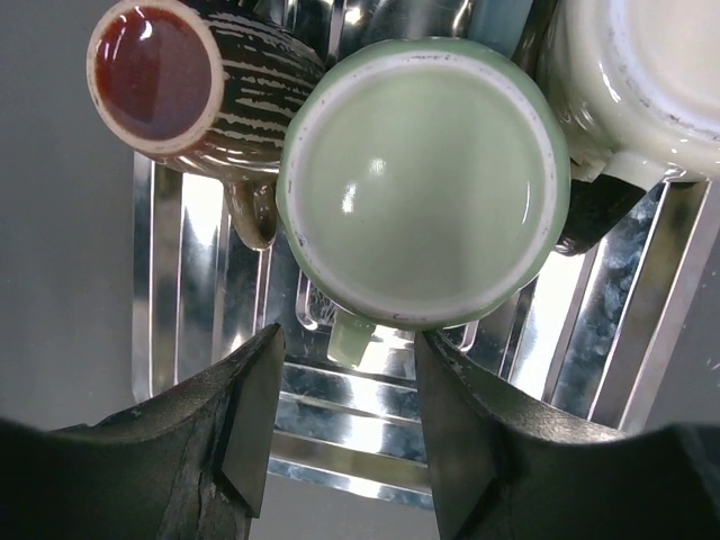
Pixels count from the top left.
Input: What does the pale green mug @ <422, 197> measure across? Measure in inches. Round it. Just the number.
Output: 3
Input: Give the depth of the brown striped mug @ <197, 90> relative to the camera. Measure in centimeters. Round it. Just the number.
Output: 12
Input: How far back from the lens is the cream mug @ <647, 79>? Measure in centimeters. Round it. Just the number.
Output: 10
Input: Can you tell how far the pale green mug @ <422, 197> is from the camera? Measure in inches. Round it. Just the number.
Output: 5
